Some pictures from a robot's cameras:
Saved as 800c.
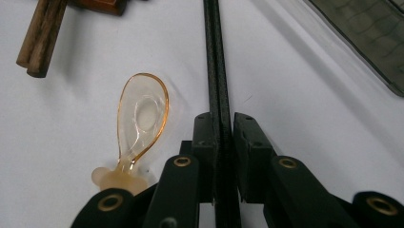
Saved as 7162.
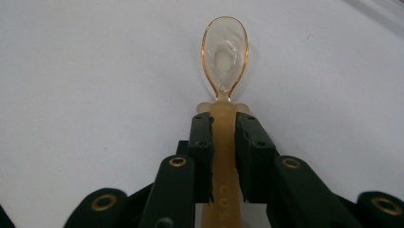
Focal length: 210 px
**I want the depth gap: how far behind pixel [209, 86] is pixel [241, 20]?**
Roughly 2.9 centimetres.

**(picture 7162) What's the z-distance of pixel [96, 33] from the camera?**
Roughly 13.1 centimetres.

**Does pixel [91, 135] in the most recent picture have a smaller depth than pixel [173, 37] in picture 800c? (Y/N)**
Y.

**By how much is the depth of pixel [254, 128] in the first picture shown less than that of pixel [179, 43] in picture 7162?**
4.8 centimetres.

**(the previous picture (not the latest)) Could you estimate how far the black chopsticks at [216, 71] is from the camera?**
Roughly 11.7 centimetres.

